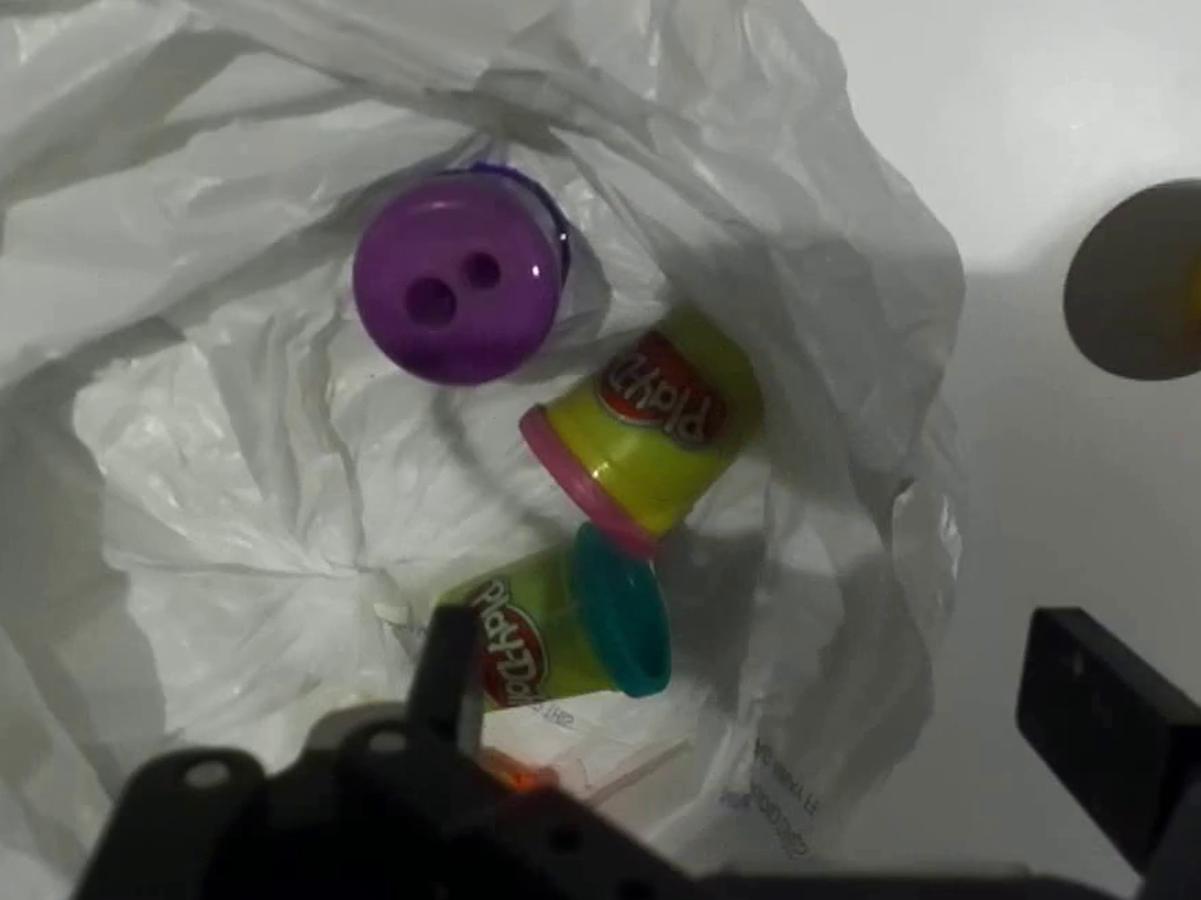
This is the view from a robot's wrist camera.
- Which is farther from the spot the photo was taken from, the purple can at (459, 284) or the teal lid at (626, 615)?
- The teal lid, it's more distant.
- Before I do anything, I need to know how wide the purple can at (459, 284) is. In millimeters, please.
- Best guess: 48 mm.
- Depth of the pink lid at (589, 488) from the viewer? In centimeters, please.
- Approximately 24.4 cm.
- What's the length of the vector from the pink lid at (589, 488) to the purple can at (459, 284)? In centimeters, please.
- Close to 5.8 cm.
